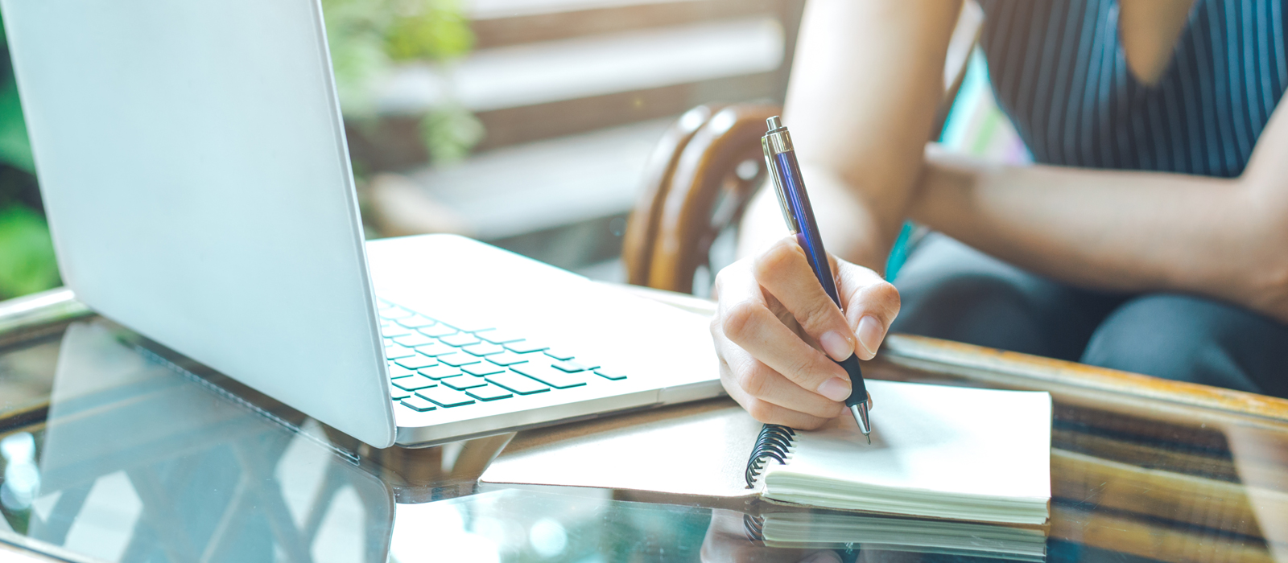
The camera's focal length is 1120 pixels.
real length of the spiral notebook seen at column 823, row 462 (cm)	23.0
the blue ballpoint pen seen at column 809, row 244 overall length (cm)	14.2
the laptop keyboard depth estimate (cm)	51.5
the blue ballpoint pen seen at column 809, row 244 breadth (cm)	0.9
the laptop keyboard seen at column 472, row 364 to the blue ballpoint pen seen at column 809, row 244 straight line (cm)	16.3
